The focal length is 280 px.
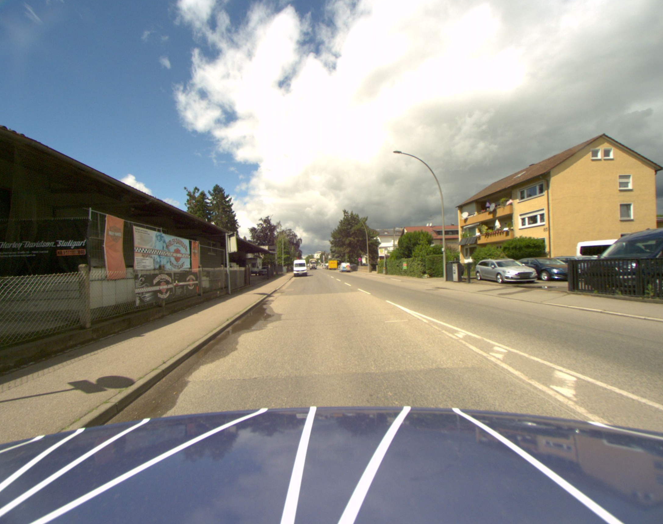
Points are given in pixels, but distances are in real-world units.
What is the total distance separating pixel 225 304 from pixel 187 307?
7.03 feet

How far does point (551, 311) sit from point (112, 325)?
513 inches

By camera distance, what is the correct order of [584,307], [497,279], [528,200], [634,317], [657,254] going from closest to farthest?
[634,317]
[584,307]
[657,254]
[497,279]
[528,200]

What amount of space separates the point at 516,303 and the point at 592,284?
305cm

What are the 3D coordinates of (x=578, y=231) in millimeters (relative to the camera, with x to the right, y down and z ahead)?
(22074, -2693, 26767)

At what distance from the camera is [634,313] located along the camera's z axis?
8522 millimetres

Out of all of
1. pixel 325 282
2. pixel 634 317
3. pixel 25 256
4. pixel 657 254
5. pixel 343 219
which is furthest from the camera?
pixel 343 219

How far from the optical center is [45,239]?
6323 mm

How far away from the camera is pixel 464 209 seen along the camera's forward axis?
132 feet

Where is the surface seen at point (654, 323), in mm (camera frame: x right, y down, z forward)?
(7854, 1511, 7346)

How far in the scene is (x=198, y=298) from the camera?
41.1 feet

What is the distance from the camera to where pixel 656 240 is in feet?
36.5

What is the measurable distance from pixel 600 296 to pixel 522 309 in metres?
3.54

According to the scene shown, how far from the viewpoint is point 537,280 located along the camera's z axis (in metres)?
16.7

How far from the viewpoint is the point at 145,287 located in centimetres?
706

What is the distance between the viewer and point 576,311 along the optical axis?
363 inches

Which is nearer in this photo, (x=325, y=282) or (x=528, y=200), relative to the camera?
(x=325, y=282)

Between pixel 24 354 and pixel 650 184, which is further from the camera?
pixel 650 184

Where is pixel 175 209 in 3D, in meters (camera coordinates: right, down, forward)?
(-7.17, -2.36, 12.24)

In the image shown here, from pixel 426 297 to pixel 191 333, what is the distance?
10.3 meters

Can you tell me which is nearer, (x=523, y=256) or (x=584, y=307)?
(x=584, y=307)

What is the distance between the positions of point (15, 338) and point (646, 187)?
4244 centimetres

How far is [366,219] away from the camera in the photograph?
57.7 m
